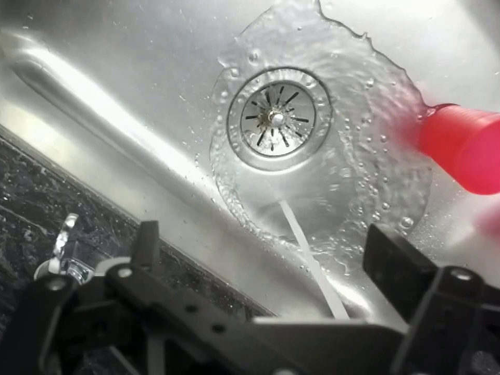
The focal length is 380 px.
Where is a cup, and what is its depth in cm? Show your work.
Location: (476, 146)
Opposite edges: (463, 187), (477, 110)
Size in pixels = √((477 − 463)² + (187 − 110)²) = 78 px
True size ≈ 7.7 cm
Depth = focal length × true size ÷ size in pixels = 380 × 7.7 ÷ 78 = 37.5 cm
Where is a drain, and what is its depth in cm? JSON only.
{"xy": [276, 119], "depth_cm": 40.4}
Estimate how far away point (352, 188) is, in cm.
44.5
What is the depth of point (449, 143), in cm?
36.6
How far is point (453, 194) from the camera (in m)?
0.450
